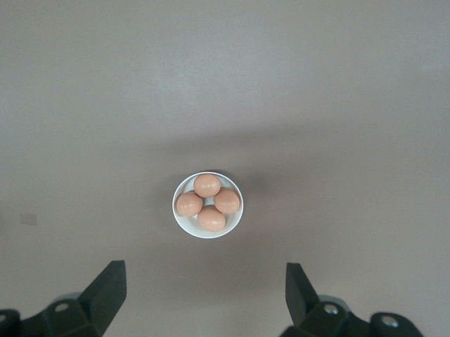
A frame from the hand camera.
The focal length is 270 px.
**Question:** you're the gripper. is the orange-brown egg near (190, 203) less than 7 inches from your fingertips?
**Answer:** no

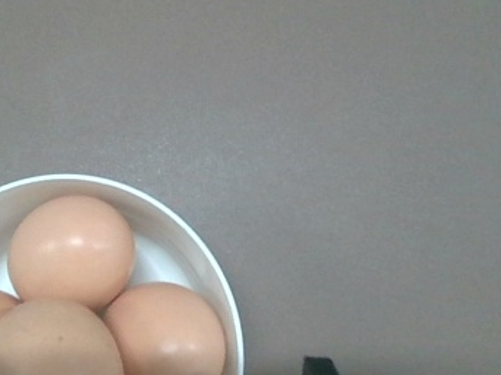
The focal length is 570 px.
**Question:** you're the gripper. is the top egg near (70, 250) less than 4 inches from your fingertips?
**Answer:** yes

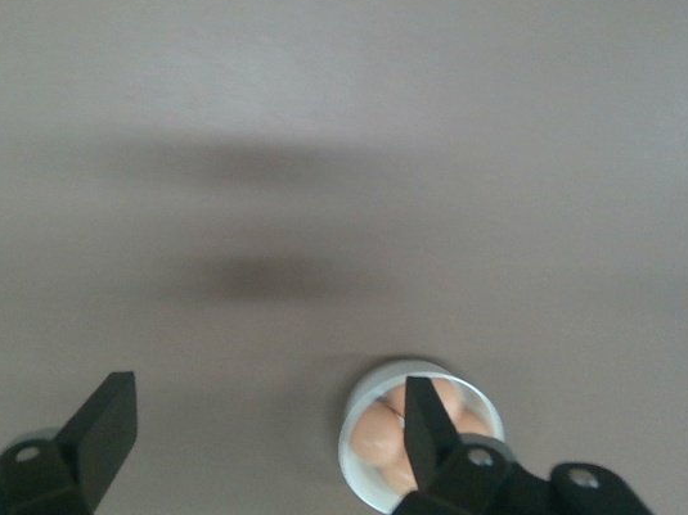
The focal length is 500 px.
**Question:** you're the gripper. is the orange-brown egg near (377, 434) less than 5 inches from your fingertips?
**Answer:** no

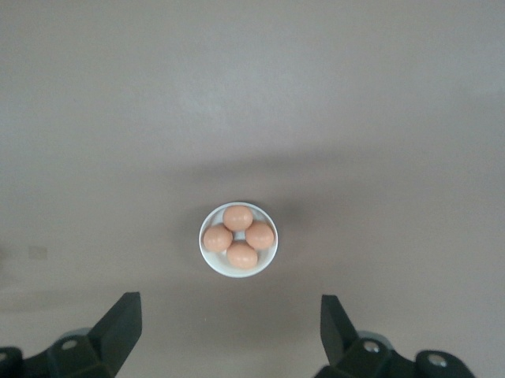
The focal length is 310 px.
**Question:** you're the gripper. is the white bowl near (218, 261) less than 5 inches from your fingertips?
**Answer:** no

